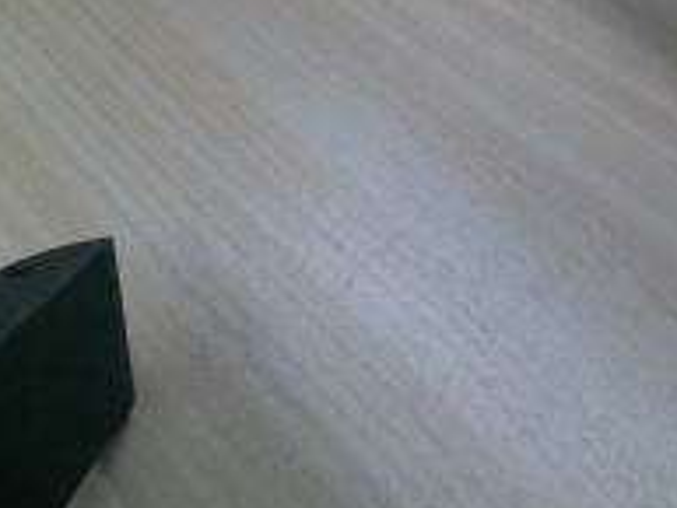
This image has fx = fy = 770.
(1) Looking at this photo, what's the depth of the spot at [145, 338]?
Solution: about 0.14 m
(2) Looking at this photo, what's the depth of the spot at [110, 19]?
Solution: about 0.17 m
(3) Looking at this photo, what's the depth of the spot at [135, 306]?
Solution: about 0.14 m
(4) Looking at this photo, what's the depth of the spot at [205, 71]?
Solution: about 0.16 m
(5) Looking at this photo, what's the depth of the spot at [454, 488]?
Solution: about 0.12 m
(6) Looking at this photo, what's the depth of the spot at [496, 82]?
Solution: about 0.15 m
